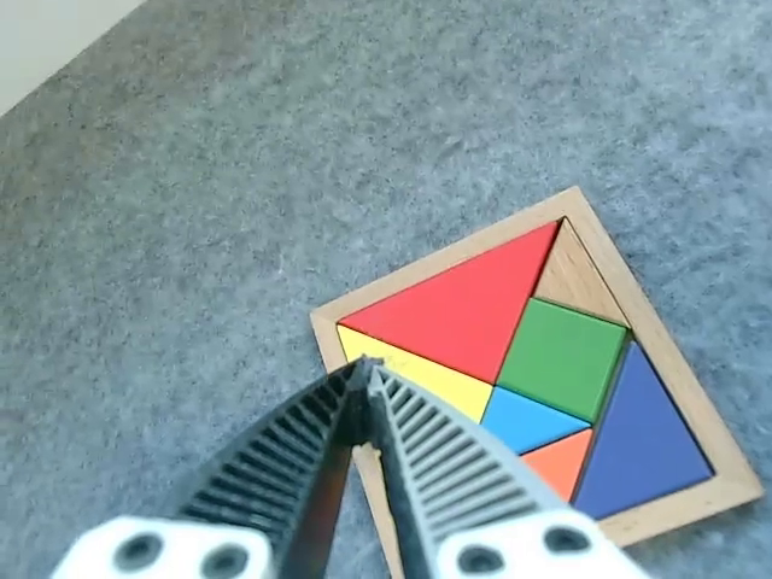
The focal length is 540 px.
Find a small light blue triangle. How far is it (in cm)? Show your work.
Location: (524, 421)
Edges: (523, 453), (542, 406)
Size in pixels = sqrt((542 - 523)**2 + (453 - 406)**2) = 51 px
Real size ~ 1.8 cm
Depth = focal length * real size / size in pixels = 540 * 1.8 / 51 = 19.1 cm
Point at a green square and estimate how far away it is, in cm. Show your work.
Location: (560, 357)
Edges: (544, 403), (580, 312)
Size in pixels = sqrt((580 - 544)**2 + (403 - 312)**2) = 98 px
Real size ~ 3.6 cm
Depth = focal length * real size / size in pixels = 540 * 3.6 / 98 = 19.8 cm
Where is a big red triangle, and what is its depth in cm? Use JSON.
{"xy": [465, 308], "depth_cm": 21.3}
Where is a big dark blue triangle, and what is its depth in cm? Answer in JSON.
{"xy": [639, 434], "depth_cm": 18.3}
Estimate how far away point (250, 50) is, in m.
0.310
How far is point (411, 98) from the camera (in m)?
0.266
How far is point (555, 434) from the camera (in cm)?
18.9
